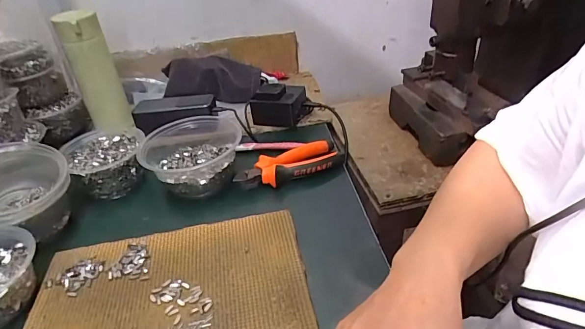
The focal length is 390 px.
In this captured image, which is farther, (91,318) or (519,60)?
(519,60)

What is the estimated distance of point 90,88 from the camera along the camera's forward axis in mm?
655

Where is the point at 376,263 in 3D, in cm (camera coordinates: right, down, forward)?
(8.6, 10.2, 39.7)

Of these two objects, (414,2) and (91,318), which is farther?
(414,2)

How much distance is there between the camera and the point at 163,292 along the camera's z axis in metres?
0.38

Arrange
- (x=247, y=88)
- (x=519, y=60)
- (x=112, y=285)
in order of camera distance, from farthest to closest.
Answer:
1. (x=247, y=88)
2. (x=519, y=60)
3. (x=112, y=285)

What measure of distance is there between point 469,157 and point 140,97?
0.61 metres

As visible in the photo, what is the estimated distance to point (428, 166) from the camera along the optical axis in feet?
1.79

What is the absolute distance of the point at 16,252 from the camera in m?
0.40

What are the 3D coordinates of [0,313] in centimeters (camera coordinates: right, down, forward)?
(-26.8, 13.6, 35.6)

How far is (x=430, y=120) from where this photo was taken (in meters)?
0.55

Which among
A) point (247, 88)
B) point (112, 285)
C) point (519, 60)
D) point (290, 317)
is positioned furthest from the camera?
point (247, 88)

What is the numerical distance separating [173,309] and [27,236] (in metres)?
0.18

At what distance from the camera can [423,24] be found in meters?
0.82

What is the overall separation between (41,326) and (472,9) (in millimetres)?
569

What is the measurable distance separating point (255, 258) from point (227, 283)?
0.04 metres

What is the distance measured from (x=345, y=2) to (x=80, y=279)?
2.039 ft

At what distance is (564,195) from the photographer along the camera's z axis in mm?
270

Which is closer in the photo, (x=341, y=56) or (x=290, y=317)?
(x=290, y=317)

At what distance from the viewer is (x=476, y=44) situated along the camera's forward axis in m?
0.49

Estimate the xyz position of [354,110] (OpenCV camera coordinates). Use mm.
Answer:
(112, -98, 698)

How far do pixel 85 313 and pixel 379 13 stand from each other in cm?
68.6

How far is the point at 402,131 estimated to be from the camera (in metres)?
0.63
